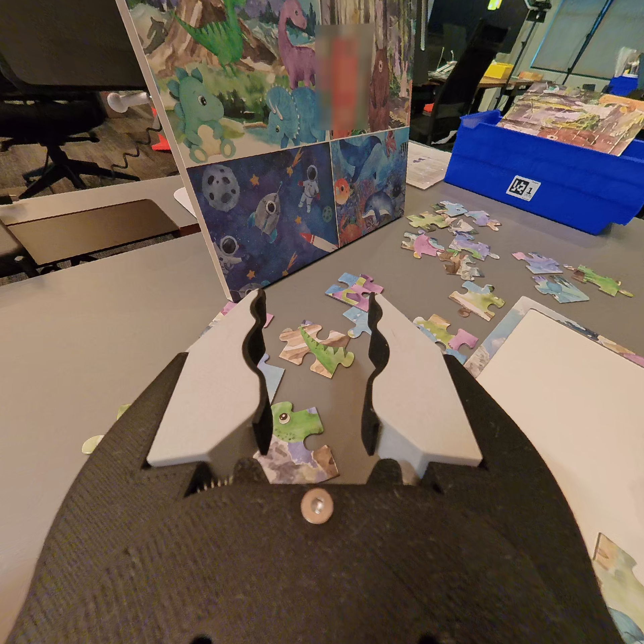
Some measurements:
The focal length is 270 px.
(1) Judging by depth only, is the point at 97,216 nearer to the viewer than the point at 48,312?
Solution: No
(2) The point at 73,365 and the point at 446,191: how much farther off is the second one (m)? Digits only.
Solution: 0.308
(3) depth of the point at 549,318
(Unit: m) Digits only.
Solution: 0.279
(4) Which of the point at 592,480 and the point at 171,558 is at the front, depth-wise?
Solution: point at 171,558
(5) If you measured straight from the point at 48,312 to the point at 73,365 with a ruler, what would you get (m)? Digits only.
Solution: 0.069
